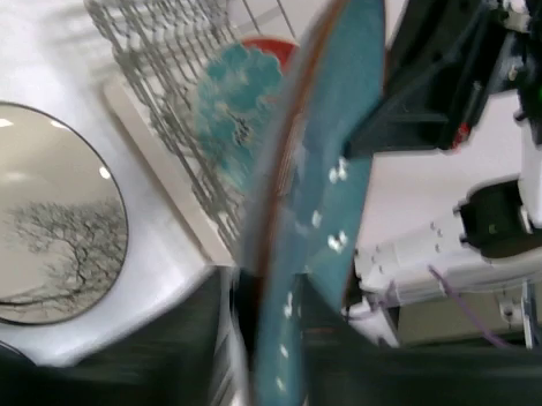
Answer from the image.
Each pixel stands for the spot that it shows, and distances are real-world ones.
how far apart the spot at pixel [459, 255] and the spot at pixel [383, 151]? 38.8 centimeters
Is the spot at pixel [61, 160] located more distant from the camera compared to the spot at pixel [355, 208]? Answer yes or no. yes
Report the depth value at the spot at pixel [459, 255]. 62.2 centimeters
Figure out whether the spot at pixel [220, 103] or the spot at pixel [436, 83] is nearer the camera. the spot at pixel [436, 83]
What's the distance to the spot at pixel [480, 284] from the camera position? 100.4 centimeters
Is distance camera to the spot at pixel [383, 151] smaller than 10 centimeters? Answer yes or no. no
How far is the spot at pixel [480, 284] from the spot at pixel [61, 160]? 89.7 centimeters
